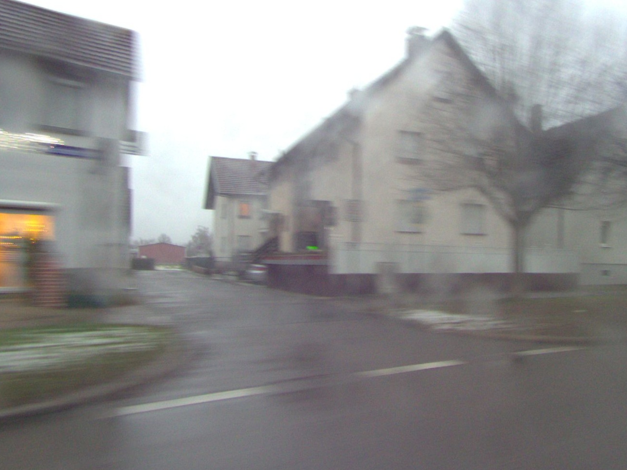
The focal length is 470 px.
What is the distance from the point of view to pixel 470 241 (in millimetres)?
20932

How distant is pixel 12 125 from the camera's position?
12715mm

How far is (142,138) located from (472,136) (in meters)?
9.84

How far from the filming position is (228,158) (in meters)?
44.4

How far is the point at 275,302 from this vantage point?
12.2 m

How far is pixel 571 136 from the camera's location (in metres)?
11.8

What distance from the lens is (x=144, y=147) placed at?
47.0 ft

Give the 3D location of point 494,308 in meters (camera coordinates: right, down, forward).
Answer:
(4.11, 1.61, 10.67)

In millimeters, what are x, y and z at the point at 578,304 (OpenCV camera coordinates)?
(6404, 1623, 11315)

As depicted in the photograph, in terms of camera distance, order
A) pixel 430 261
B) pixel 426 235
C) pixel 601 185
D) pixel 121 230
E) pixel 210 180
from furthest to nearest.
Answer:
pixel 210 180 → pixel 601 185 → pixel 426 235 → pixel 430 261 → pixel 121 230

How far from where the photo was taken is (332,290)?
49.7 ft

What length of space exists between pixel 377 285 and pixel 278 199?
15.0m

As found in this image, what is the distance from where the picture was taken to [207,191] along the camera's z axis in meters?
47.4

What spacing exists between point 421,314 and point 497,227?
41.8 ft

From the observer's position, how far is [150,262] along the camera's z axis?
65.3 metres

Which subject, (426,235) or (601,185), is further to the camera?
(601,185)

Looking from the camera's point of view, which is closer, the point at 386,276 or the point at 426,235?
the point at 386,276

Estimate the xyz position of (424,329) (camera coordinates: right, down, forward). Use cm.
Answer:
(222, 181, 942)

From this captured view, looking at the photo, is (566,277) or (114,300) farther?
(566,277)

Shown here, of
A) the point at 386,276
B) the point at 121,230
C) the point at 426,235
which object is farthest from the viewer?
the point at 426,235

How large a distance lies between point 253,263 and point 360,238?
33.2 ft

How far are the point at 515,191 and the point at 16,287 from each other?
44.9 ft

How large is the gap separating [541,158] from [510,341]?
6148 millimetres
